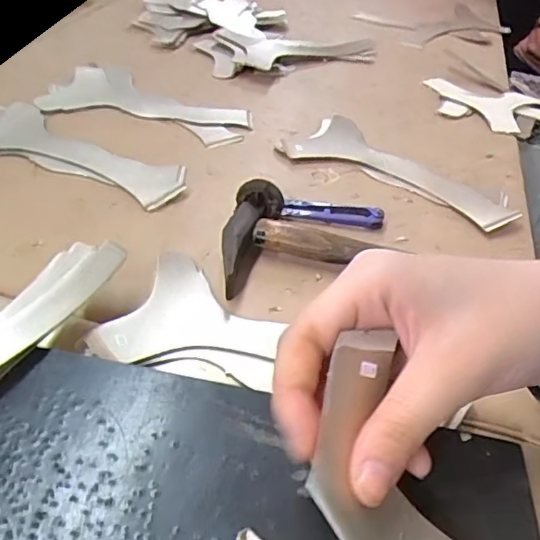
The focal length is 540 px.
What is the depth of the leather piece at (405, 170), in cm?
45.9
